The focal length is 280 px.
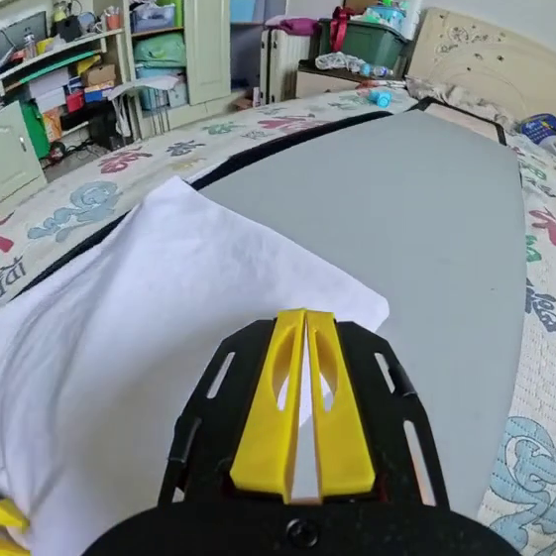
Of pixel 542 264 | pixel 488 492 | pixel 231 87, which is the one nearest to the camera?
pixel 488 492

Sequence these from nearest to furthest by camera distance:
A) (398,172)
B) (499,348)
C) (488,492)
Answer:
(488,492), (499,348), (398,172)

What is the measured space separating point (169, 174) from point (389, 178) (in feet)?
1.531

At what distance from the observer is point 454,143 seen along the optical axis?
0.860m

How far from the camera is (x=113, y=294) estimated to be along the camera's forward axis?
326 millimetres

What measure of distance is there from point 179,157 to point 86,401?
1.966 feet

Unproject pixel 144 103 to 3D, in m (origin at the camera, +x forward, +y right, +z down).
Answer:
(2.443, -1.378, -1.797)

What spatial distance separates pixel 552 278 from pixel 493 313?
253mm

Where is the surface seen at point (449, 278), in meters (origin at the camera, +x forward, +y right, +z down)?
(0.345, 0.237, -0.006)

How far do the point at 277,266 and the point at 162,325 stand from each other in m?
0.151

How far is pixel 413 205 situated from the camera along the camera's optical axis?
18.70 inches

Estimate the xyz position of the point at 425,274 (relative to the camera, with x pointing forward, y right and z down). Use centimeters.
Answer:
(34.8, 19.9, -1.0)

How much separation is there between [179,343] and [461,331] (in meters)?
0.320

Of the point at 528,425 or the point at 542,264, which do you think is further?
the point at 542,264

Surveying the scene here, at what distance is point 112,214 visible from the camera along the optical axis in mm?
486

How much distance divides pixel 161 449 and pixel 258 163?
0.541 meters

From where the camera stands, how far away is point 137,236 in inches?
15.75

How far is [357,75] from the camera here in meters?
1.788

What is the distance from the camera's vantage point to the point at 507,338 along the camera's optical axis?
0.903 feet

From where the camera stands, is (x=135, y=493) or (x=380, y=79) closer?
(x=135, y=493)

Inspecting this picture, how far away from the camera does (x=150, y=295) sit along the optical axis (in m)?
0.323

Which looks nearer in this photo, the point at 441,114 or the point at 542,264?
the point at 542,264

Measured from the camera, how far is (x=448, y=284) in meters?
0.336
